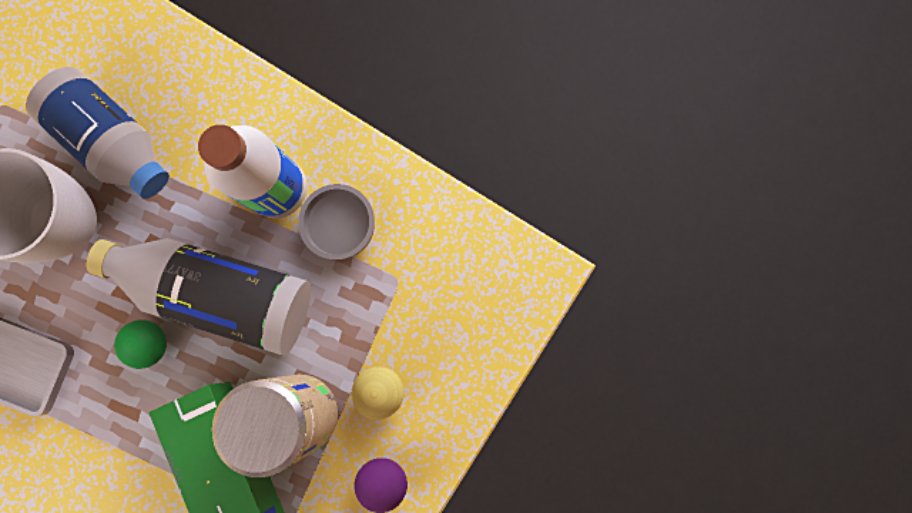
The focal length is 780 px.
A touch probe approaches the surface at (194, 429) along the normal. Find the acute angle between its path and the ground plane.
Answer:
90 deg
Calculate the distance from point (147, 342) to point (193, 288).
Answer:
0.068 m
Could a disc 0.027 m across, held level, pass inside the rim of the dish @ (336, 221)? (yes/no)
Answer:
yes
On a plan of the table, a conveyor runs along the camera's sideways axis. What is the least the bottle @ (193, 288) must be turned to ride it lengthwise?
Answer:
17 deg
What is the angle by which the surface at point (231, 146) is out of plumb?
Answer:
89 deg
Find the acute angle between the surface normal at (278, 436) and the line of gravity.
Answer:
0 deg
